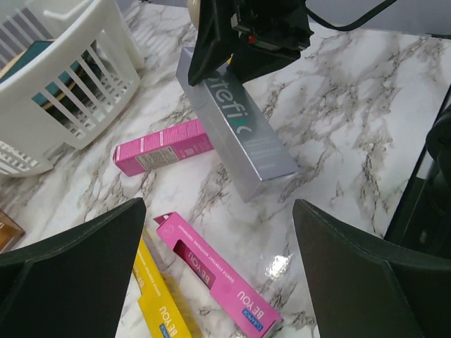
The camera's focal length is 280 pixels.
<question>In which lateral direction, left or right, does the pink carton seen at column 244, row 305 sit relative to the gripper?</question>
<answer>Right</answer>
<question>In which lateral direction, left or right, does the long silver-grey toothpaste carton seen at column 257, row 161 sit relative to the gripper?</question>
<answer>Right</answer>
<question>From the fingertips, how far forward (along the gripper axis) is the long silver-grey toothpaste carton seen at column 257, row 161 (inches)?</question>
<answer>~3 in</answer>
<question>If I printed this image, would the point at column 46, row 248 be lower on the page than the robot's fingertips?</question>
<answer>Yes</answer>
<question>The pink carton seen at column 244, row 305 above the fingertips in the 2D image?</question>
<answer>No</answer>
